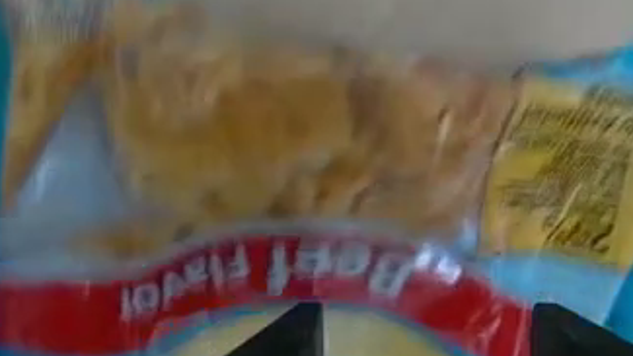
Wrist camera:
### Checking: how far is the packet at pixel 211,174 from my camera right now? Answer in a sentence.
The photo places the packet at pixel 211,174 at a depth of 11.7 cm.

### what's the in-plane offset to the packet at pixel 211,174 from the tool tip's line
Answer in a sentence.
To center the packet at pixel 211,174 on the tool axis, the gripper moves 3.9 cm to the left and 2.3 cm up.

